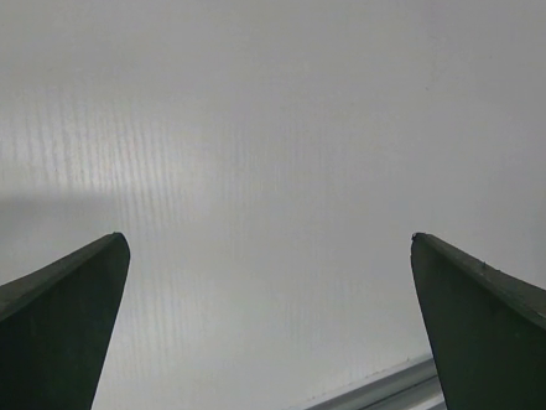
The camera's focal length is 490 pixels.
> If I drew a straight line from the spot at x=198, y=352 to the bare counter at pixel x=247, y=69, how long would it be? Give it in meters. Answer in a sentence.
The distance separating the spot at x=198, y=352 and the bare counter at pixel x=247, y=69 is roughly 0.175m.
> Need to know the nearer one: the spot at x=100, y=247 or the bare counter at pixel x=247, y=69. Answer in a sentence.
Looking at the spot at x=100, y=247 and the bare counter at pixel x=247, y=69, what sits nearer the lens is the spot at x=100, y=247.
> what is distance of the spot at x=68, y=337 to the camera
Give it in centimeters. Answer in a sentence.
From the viewpoint of this photo, the spot at x=68, y=337 is 10.9cm away.
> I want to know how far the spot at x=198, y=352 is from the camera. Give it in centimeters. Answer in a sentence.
The camera sees the spot at x=198, y=352 at a depth of 29.6cm.
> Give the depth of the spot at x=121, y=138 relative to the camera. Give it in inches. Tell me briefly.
The spot at x=121, y=138 sits 10.2in from the camera.
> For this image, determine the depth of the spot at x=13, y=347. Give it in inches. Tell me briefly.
The spot at x=13, y=347 is at a depth of 3.4in.
